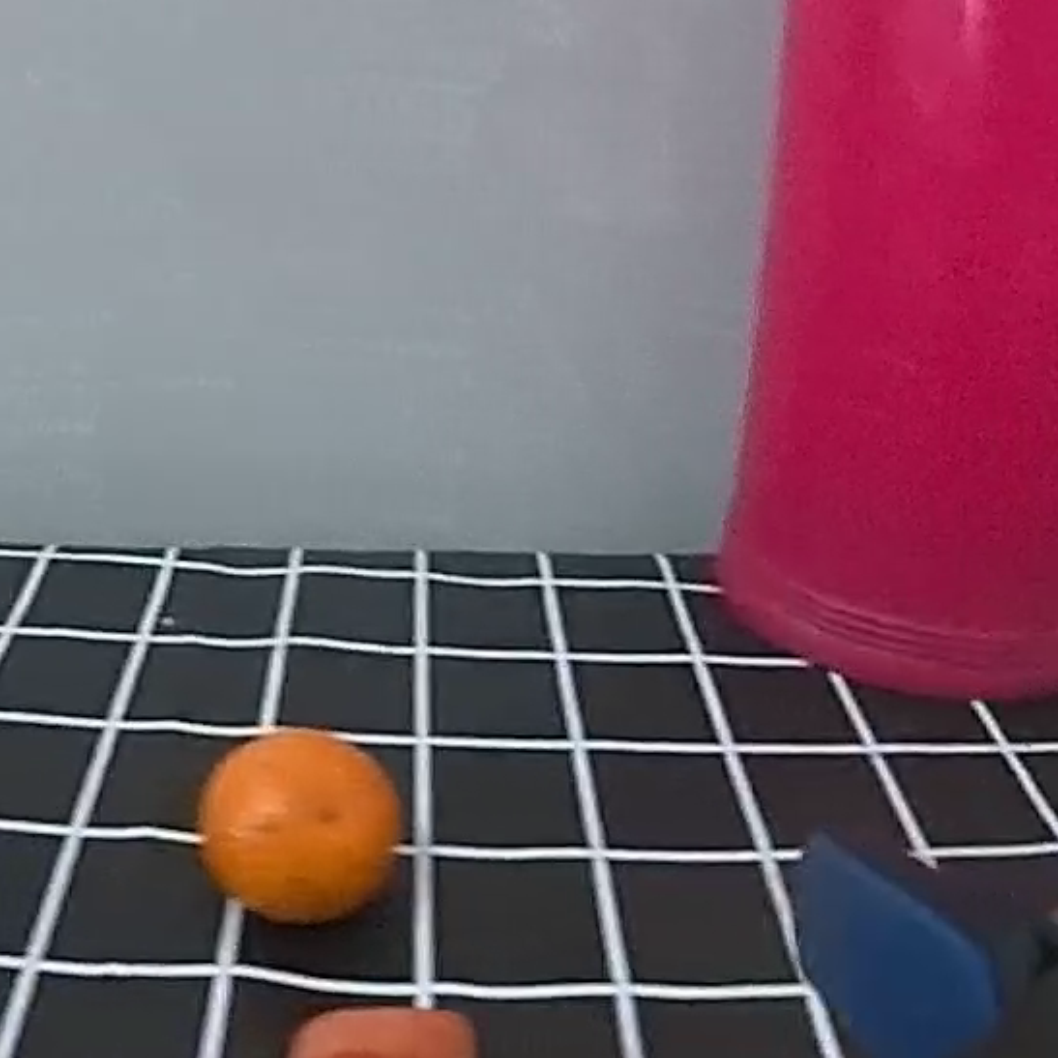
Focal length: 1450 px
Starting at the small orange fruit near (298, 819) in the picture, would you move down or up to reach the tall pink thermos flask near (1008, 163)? up
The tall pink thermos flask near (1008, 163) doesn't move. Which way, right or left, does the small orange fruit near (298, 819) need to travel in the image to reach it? right
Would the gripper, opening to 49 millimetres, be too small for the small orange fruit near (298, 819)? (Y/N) N
